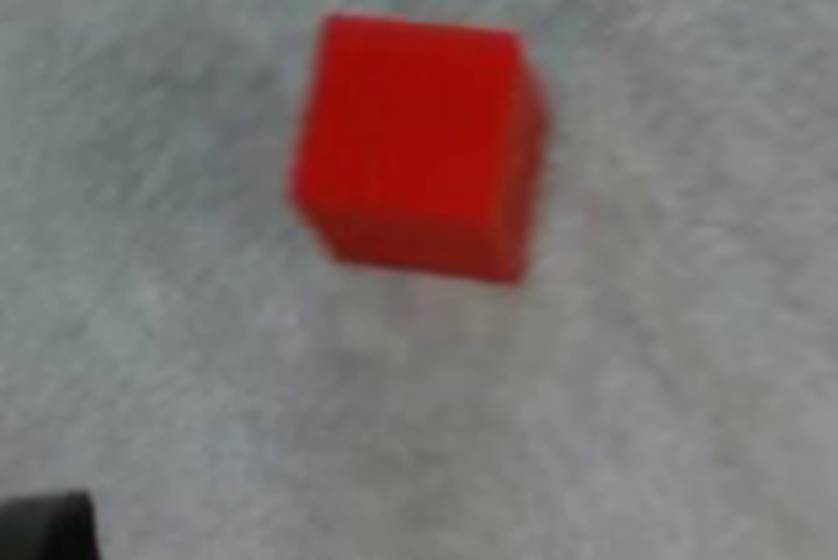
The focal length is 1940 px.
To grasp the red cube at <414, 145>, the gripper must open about 4.9 cm.
